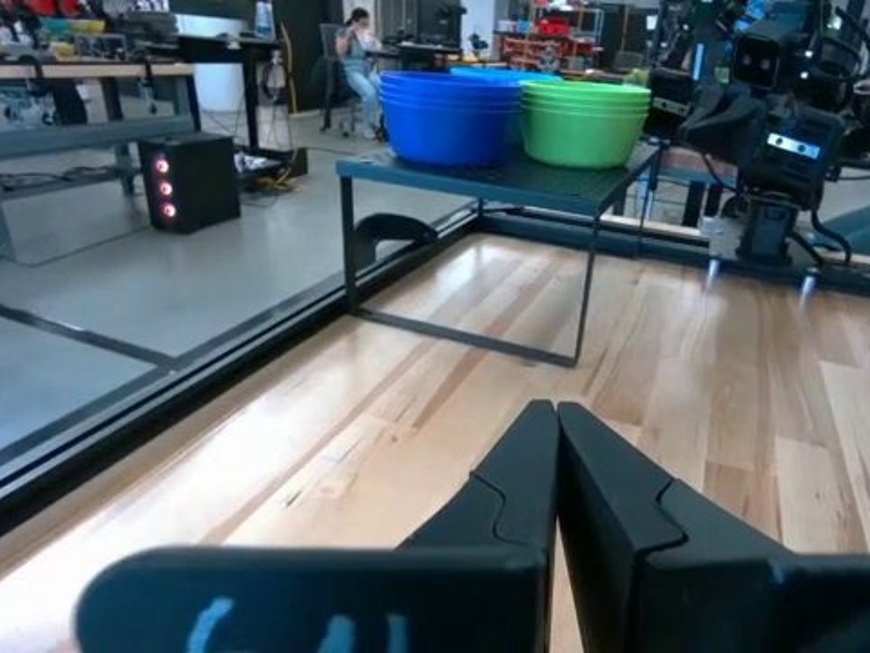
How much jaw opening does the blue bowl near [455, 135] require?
4.4 centimeters
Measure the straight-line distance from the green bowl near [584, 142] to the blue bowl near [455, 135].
11.2 centimeters
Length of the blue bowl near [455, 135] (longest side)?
9.3 centimeters
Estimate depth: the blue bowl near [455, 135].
45.1 centimeters
